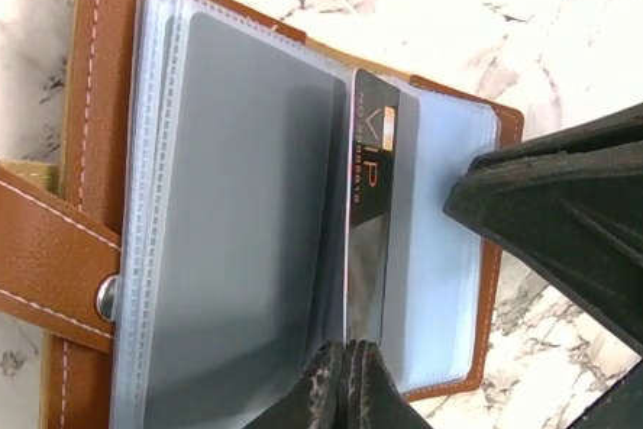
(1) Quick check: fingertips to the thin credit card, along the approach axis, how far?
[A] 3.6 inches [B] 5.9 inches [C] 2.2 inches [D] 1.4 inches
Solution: [C] 2.2 inches
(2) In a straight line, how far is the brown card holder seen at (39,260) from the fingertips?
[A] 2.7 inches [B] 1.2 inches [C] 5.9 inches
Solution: [A] 2.7 inches
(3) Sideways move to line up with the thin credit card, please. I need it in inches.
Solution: 0.3 inches right.
